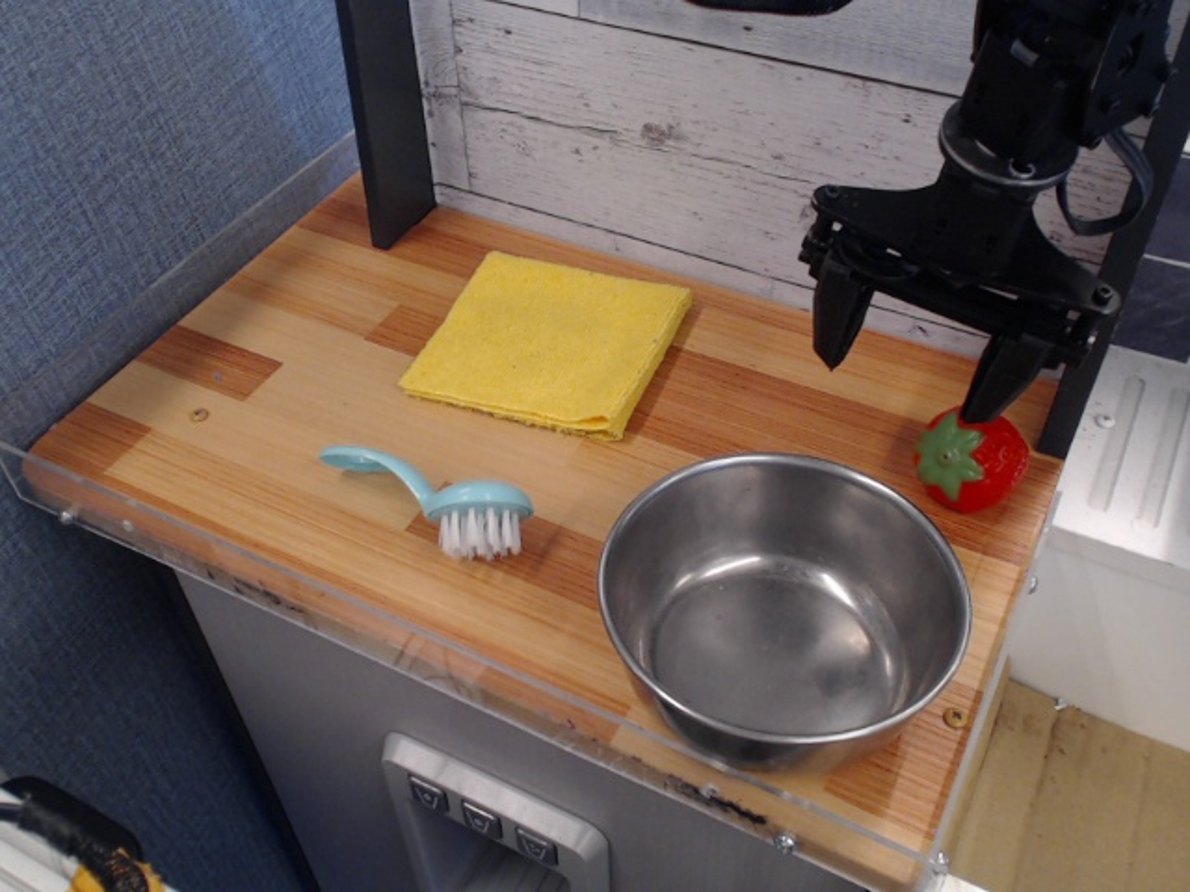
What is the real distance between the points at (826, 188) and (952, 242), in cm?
4.9
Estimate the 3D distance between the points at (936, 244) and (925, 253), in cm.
0.6
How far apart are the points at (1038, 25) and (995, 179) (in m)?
0.04
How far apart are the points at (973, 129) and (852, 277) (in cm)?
6.9
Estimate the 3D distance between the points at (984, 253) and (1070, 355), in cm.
5.1
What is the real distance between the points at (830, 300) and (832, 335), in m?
0.02
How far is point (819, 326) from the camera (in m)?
0.41
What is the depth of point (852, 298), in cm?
39.1
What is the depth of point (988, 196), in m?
0.34
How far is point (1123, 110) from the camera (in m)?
0.32
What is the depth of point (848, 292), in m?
0.39
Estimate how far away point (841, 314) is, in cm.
40.0
